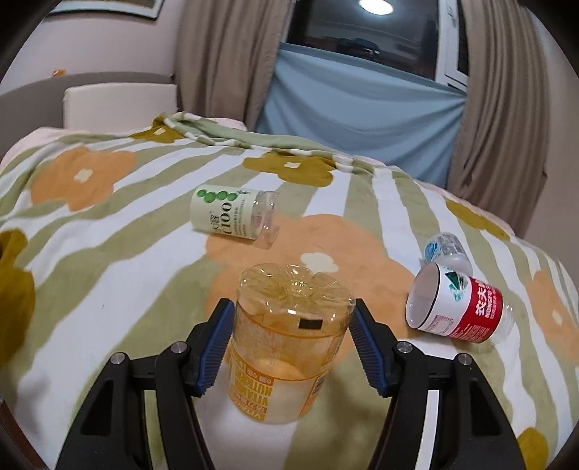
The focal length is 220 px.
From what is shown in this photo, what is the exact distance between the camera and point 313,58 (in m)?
0.83

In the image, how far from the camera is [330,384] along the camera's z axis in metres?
0.13

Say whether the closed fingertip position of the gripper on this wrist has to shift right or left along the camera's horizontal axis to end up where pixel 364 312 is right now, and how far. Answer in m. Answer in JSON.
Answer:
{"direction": "right", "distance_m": 0.034}

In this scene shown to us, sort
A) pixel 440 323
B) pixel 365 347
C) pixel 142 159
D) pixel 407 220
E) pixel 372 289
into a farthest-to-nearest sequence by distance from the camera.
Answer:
pixel 142 159 → pixel 407 220 → pixel 372 289 → pixel 440 323 → pixel 365 347

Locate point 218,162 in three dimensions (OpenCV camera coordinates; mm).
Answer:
(-176, -211, 510)

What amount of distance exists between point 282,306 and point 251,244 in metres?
0.18

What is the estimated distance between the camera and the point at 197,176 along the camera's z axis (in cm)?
42.1

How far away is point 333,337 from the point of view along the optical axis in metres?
0.09

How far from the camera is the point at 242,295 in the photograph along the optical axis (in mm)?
94

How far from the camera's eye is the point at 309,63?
0.85 m

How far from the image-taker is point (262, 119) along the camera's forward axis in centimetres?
106.5

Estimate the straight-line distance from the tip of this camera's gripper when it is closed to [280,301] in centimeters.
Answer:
4.2

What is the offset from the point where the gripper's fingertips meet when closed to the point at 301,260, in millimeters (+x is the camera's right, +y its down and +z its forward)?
(13, -21, 122)

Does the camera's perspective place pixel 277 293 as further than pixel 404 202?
No

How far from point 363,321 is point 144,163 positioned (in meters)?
0.56

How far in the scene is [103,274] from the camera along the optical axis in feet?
0.53

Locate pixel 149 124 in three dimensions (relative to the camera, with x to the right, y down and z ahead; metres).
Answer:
(-0.660, -0.580, 0.780)

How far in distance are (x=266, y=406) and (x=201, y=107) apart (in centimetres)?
125.4

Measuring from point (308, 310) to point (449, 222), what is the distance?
480 millimetres

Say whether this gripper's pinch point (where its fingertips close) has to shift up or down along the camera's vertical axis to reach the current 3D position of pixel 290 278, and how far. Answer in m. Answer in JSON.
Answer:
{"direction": "up", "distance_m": 0.021}

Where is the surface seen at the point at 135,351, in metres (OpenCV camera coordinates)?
(-0.109, 0.074, 0.117)

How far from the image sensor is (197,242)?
0.804 ft

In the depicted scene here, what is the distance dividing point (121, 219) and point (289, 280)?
0.945 ft

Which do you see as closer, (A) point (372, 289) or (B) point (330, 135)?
(A) point (372, 289)

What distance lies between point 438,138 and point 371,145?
15.01 inches

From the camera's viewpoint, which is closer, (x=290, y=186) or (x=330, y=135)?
(x=290, y=186)

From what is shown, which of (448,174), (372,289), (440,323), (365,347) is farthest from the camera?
(448,174)
